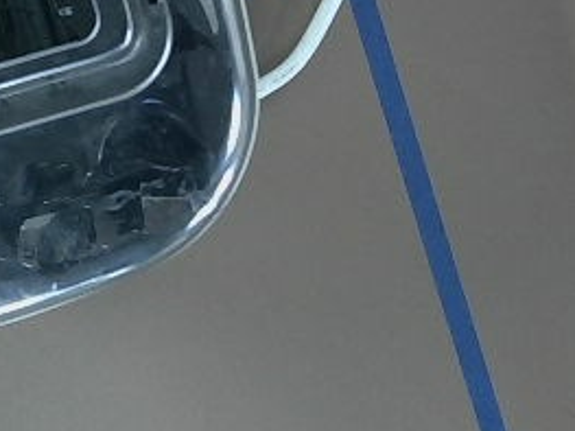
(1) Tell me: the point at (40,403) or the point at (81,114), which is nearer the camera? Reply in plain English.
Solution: The point at (81,114) is closest.
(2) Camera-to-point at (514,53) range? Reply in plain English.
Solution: The depth is 410mm.
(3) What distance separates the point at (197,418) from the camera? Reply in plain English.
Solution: 426mm or so.
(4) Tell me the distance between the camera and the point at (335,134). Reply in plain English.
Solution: I'd say 410mm.
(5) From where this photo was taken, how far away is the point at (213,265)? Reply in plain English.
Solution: 416mm.
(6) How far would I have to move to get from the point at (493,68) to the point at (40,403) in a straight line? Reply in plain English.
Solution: My estimate is 229mm.
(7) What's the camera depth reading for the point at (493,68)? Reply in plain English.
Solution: It's roughly 411mm from the lens.
